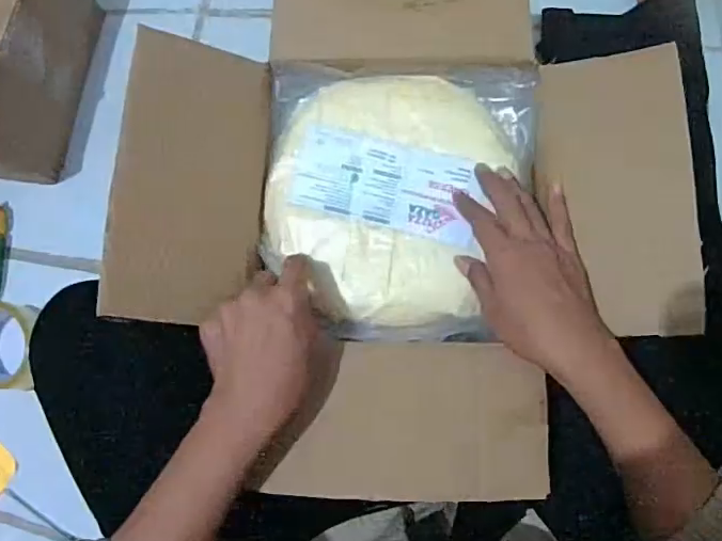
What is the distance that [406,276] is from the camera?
1.618ft

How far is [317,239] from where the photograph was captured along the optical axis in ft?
1.64

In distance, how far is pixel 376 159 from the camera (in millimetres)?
505

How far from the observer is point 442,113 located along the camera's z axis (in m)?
0.51

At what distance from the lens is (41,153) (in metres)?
0.66

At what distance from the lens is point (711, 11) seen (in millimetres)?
665

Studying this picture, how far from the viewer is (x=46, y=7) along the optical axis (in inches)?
23.77

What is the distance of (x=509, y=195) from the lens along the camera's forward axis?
1.542ft

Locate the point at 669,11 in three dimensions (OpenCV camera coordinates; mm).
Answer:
(336, -275, 619)

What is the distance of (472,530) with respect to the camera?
449mm
